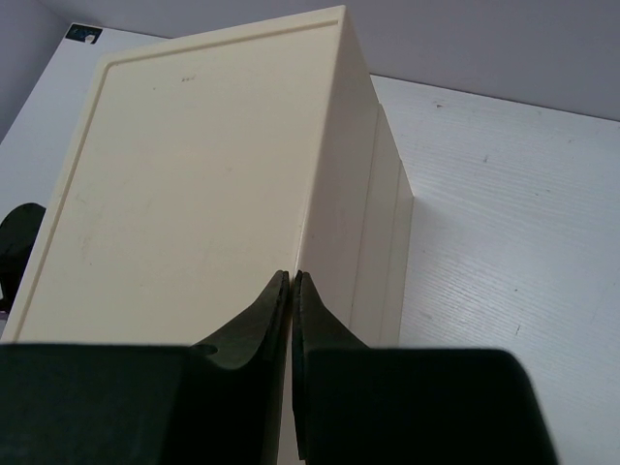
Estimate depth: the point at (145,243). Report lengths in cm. 18.3
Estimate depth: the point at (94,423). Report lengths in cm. 3.0
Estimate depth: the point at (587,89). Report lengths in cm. 32.1
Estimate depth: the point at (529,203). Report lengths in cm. 34.3
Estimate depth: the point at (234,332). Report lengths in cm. 8.7
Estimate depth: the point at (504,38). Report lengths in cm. 31.2
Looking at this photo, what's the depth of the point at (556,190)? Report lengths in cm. 33.8
